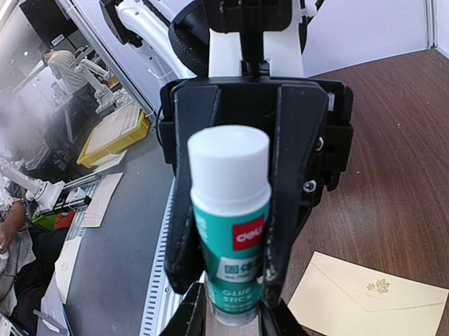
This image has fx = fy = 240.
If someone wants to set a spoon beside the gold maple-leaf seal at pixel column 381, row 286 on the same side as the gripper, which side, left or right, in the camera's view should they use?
left
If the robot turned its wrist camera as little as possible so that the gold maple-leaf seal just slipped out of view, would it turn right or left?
left
